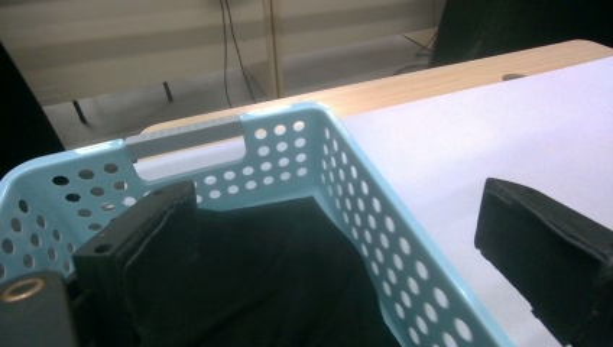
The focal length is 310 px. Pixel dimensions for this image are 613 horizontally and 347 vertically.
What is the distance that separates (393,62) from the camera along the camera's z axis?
1.944m

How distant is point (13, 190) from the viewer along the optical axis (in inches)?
7.24

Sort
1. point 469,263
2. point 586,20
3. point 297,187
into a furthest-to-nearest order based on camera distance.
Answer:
point 586,20
point 297,187
point 469,263

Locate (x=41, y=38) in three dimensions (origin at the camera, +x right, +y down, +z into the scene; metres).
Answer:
(-0.898, -0.457, 1.052)

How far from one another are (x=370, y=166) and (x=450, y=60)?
62.33 inches

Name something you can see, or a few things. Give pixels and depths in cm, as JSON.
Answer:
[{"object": "blue basket", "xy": [404, 239], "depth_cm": 16.5}]

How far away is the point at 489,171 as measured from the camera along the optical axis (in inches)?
12.13

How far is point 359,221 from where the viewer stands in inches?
8.45

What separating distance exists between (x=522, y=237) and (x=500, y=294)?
17.9cm

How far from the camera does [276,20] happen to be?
4.426 feet

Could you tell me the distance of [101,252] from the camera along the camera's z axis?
0.061 m

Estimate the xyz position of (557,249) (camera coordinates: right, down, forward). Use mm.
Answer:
(54, 16, 67)

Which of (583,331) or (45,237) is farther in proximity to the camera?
(45,237)

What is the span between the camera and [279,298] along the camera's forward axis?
0.601ft

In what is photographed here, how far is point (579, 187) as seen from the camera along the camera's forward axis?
291 mm

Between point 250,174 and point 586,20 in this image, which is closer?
point 250,174

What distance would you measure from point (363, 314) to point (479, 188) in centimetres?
17.7

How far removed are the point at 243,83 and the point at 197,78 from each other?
283 mm
